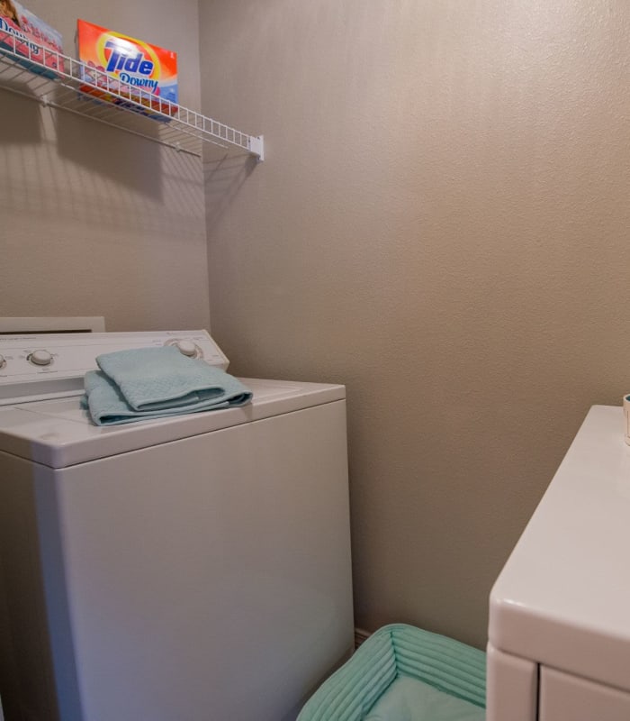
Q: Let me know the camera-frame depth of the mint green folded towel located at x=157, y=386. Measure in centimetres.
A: 116.6 centimetres
